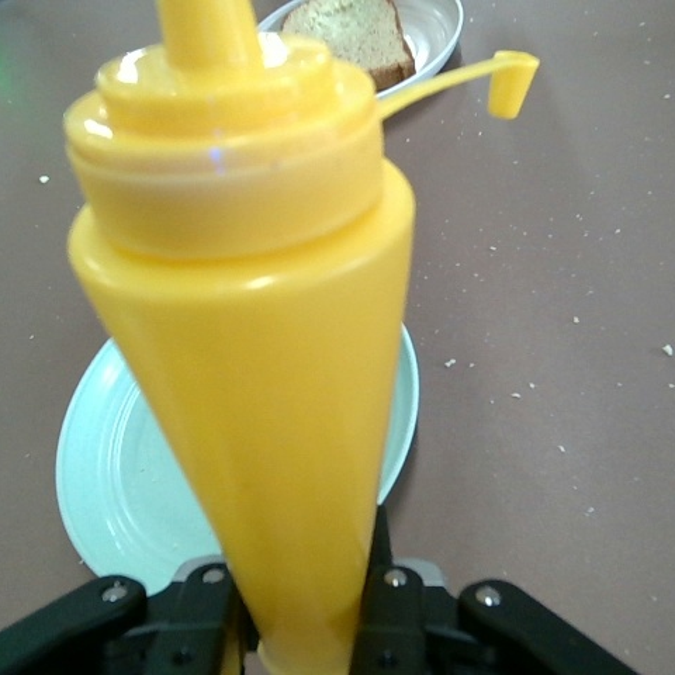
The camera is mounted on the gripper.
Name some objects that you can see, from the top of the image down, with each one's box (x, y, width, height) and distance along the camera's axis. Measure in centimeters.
1. bread slice: [281, 0, 134, 91]; 45.1 cm
2. white plate: [259, 0, 205, 98]; 44.9 cm
3. light blue plate: [56, 326, 363, 267]; 28.2 cm

